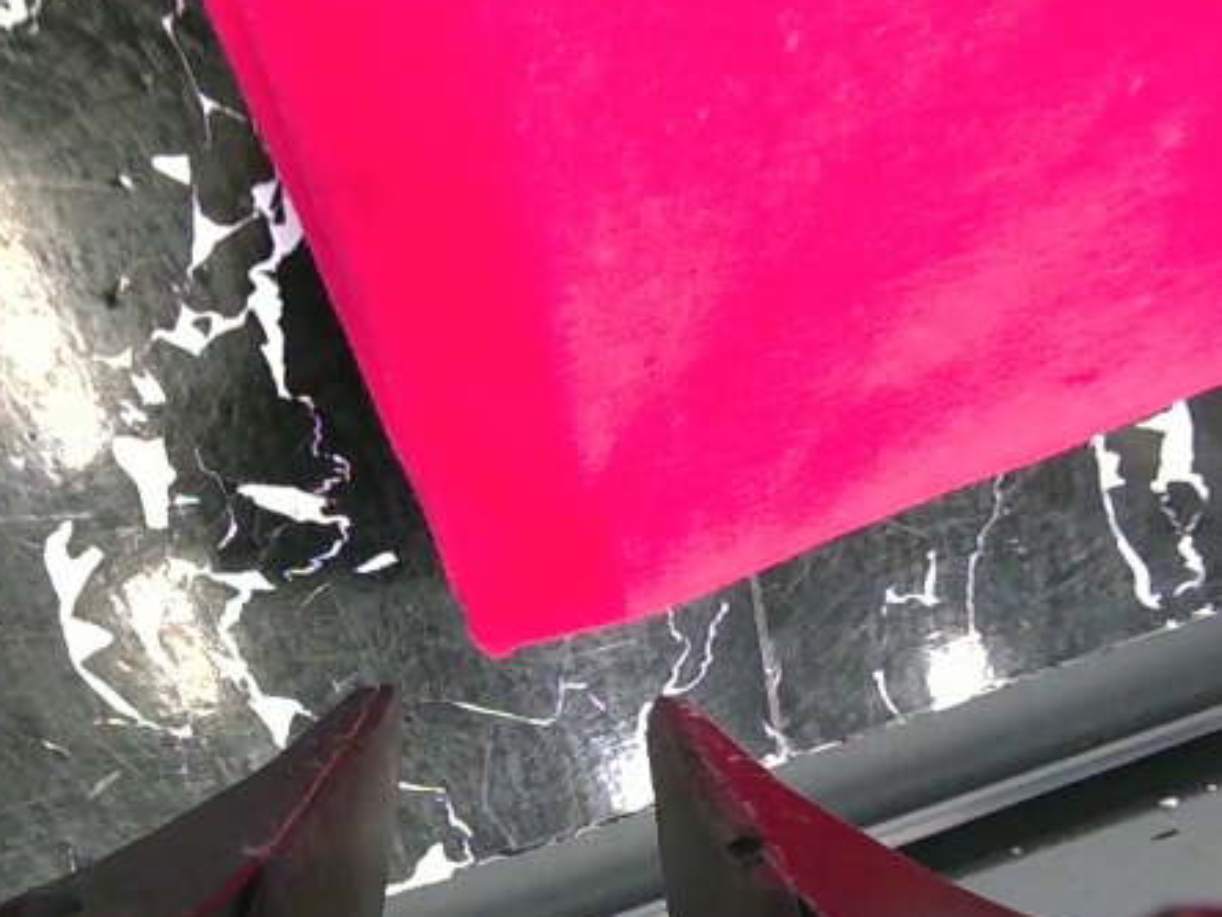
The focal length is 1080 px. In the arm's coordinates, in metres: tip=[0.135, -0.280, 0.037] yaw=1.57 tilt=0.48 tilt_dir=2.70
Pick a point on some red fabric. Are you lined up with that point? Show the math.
Red fabric: at (733, 238)
Where the gripper would land: (497, 659)
Gap right in the picture: about 0.032 m
Gap up in the picture: about 0.063 m
Picture right, in the arm's axes = (cos(yaw), sin(yaw)) = (cos(1.57), sin(1.57)) = (0.001, 1.000)
Picture up, in the arm's axes = (-sin(yaw), cos(yaw)) = (-1.000, 0.001)
Move = gap right * picture right + gap up * picture up = 0.032 * (0.001, 1.000) + 0.063 * (-1.000, 0.001) = (-0.063, 0.032) m
Goal = tip + move = (0.135, -0.280) + (-0.063, 0.032) = (0.072, -0.248) m
Distance to move = sqrt((-0.063)^2 + 0.032^2) = 0.071 m
Lined up (within 0.02 m)? 0.071 >= 0.02, so no
